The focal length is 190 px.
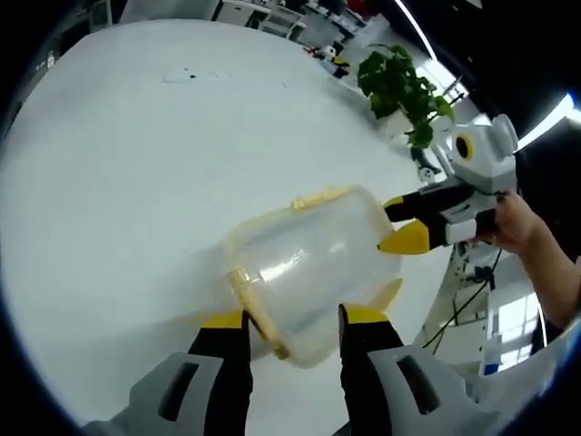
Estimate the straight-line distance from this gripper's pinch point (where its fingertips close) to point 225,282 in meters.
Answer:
0.07

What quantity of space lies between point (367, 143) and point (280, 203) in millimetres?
348

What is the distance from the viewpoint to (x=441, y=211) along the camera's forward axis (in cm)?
14.4

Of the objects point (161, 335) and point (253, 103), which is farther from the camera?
point (253, 103)

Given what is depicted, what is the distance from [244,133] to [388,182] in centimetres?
34.8

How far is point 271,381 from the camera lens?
13.8 cm

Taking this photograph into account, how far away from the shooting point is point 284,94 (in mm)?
344

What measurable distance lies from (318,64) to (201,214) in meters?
0.80

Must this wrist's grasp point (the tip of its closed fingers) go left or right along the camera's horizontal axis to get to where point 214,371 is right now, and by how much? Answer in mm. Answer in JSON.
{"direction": "left", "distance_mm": 25}

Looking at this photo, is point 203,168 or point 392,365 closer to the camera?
point 392,365

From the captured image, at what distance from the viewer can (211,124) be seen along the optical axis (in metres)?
0.22

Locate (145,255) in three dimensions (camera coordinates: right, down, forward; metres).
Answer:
(-0.131, 0.032, 0.129)

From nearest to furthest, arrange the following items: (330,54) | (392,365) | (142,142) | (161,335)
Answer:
(392,365) < (161,335) < (142,142) < (330,54)

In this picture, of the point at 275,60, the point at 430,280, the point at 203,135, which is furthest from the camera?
the point at 275,60

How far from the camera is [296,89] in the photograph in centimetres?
38.2

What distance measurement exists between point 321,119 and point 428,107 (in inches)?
14.26

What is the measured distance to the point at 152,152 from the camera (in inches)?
6.40

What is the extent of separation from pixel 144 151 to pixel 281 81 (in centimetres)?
35.0

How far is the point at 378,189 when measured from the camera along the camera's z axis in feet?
1.23

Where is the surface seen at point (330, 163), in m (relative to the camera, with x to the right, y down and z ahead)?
(0.060, -0.093, 0.316)

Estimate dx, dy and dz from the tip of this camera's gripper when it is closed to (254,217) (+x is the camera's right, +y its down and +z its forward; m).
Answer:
(-0.041, -0.052, 0.078)

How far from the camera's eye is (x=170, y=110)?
0.626ft

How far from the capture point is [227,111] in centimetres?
24.2

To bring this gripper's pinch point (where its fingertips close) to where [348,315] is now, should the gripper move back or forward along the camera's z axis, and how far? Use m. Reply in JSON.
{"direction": "back", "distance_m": 0.035}

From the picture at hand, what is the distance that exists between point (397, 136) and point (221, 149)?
53.6 centimetres

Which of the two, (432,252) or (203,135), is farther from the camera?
(432,252)

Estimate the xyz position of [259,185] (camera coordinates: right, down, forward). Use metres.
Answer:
(-0.043, -0.039, 0.221)
